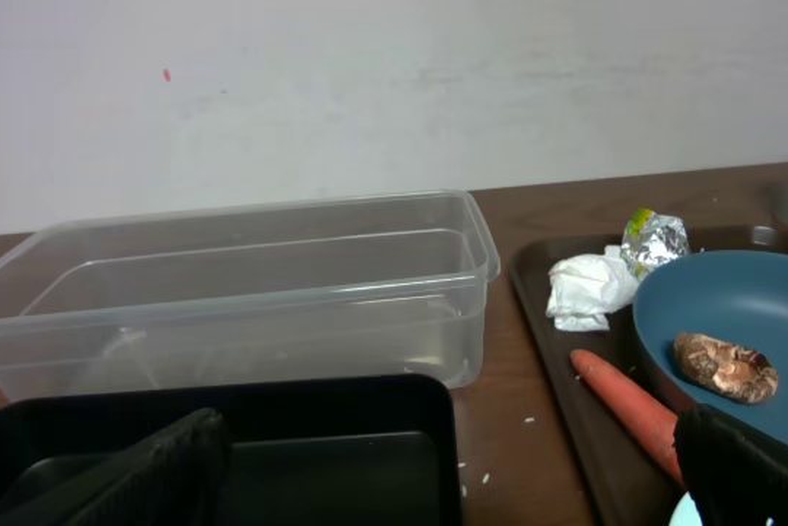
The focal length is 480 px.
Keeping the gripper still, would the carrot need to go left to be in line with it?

yes

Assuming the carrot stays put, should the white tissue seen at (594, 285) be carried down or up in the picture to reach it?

down

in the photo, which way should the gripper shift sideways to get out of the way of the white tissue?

left

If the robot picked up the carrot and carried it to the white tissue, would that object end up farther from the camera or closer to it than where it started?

farther

